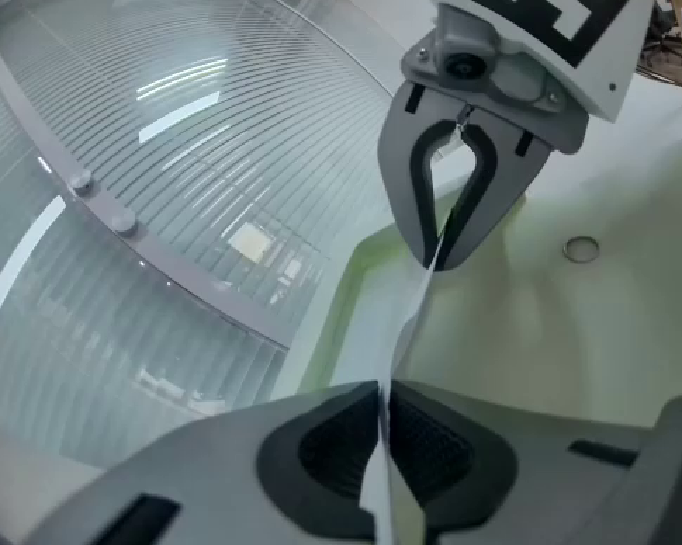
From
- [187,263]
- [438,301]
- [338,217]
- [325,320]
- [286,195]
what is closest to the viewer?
[438,301]

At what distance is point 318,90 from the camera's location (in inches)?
18.49

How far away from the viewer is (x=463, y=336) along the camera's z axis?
12.7cm

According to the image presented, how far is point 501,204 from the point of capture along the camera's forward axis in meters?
0.09

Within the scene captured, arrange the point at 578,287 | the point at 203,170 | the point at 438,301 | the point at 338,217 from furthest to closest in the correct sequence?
the point at 338,217
the point at 203,170
the point at 438,301
the point at 578,287

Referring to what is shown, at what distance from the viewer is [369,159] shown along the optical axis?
507 mm

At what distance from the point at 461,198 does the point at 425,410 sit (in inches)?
4.39

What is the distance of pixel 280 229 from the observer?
1.047ft

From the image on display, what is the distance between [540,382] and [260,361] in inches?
10.73

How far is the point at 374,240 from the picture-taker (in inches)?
8.39

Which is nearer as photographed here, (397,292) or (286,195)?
(397,292)

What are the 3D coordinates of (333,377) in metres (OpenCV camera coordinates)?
(-0.009, 0.100, 0.191)

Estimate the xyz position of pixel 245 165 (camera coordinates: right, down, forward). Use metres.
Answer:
(-0.154, -0.167, 0.311)

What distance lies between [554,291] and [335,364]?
0.19 m

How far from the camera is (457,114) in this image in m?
0.08

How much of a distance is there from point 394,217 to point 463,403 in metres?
0.10

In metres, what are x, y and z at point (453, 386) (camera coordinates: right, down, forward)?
(0.073, 0.078, 0.119)

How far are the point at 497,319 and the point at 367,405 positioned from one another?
99 millimetres

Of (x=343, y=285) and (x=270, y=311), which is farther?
(x=270, y=311)

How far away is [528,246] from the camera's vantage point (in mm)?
121

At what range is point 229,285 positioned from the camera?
0.25 metres

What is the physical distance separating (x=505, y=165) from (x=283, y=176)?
1.110 ft
